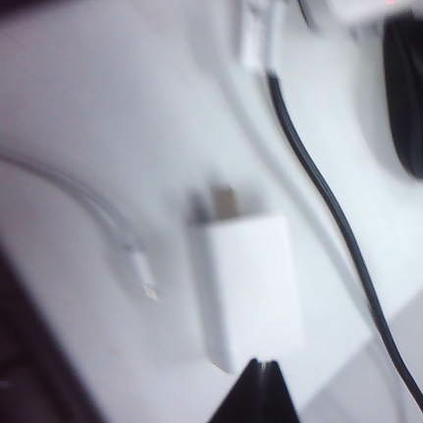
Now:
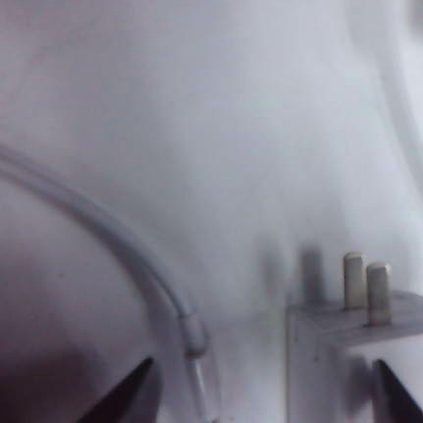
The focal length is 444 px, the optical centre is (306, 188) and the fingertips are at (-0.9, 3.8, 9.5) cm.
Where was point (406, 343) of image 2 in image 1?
[247, 224]
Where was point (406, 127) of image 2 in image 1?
[240, 114]
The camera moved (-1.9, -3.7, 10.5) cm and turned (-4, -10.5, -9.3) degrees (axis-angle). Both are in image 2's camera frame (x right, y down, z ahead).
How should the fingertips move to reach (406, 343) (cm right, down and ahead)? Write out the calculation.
Match in image 1: (247, 224)
Lens distortion: small
Corrected for the turn = (247, 224) rotated by (4, 10.5, 9.3) degrees = (326, 189)
Parallax in y = 189 - 343 = -154 px
Pixels from centre = 189 - 188 = 1 px
Depth = (focal length · move down - pixels from centre · move ahead) / parallax = (444 · (-3.7) - 1 · 10.5) / (-154) = (-1642.8 - 10.5) / (-154) = -1653.3 / (-154) = 10.7 cm
Right of the camera = (x - centre x) · depth / focal length = (406 - 306) · 10.7 / 444 = 2.4 cm
Down from the camera = (y - centre y) · depth / focal length = (343 - 188) · 10.7 / 444 = 3.7 cm
From the fingertips = (right, down, depth) - fingertips = (2.4, 3.7, 10.7) - (-0.9, 3.8, 9.5) = (3.3, -0.1, 1.2) cm
If I closed now, would that point be between the fingertips? maybe
